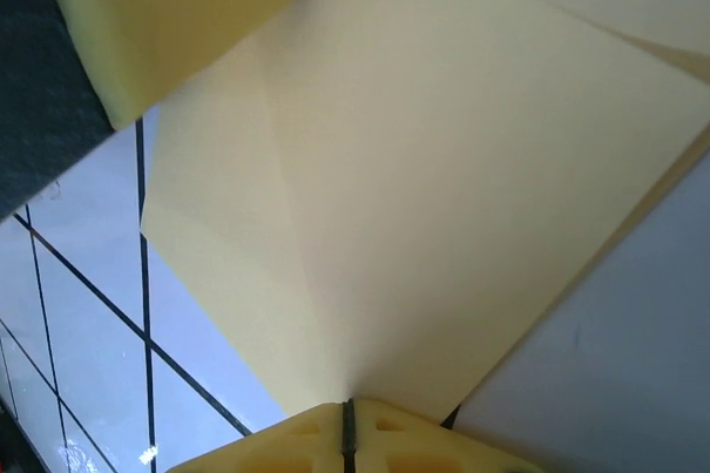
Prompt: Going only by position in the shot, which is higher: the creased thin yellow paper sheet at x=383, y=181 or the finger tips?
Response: The creased thin yellow paper sheet at x=383, y=181

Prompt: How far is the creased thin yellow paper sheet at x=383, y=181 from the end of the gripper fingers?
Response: Roughly 5.0 cm

